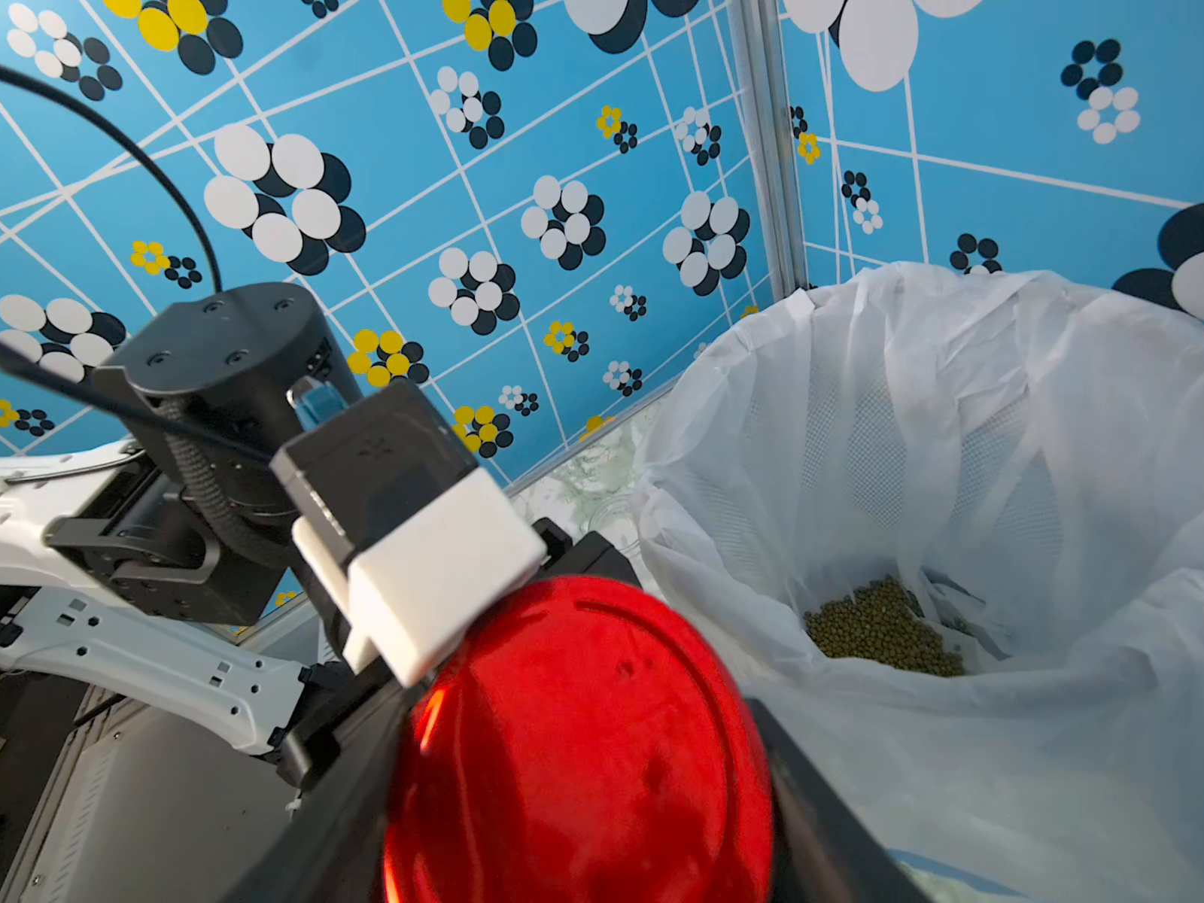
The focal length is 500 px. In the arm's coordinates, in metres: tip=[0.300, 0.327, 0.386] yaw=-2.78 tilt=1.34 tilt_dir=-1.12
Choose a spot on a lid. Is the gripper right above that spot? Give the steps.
Lid: at (588, 752)
Spot straight below the gripper: (559, 729)
Error right in the picture ≈ 0.012 m
Error up in the picture ≈ -0.012 m
Picture right, in the arm's axes = (cos(yaw), sin(yaw)) = (cos(-2.78), sin(-2.78)) = (-0.935, -0.354)
Picture up, in the arm's axes = (-sin(yaw), cos(yaw)) = (0.354, -0.935)
Move = error right * picture right + error up * picture up = 0.012 * (-0.935, -0.354) + (-0.012) * (0.354, -0.935) = (-0.015, 0.007) m
New position = tip + move = (0.300, 0.327) + (-0.015, 0.007) = (0.285, 0.334) m
Length of the move = sqrt((-0.015)^2 + 0.007^2) = 0.017 m
Lined up (within 0.02 m)? 0.017 < 0.02, so yes
